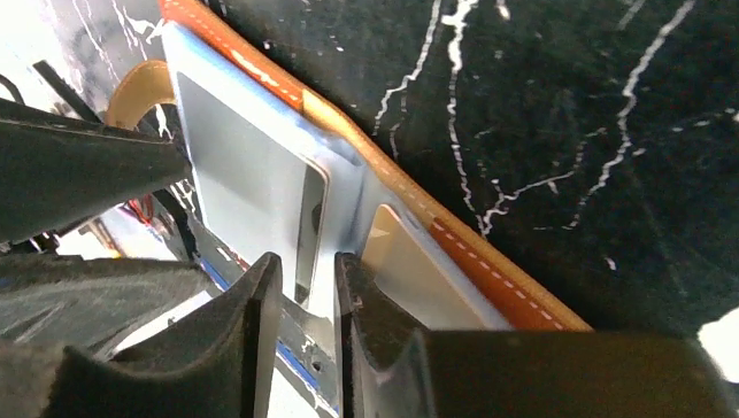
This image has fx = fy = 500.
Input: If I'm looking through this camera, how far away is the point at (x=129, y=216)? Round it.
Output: The depth is 43 centimeters.
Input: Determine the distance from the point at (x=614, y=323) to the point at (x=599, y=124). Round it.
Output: ~4 centimeters
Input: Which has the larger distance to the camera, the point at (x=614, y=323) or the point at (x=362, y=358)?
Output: The point at (x=614, y=323).
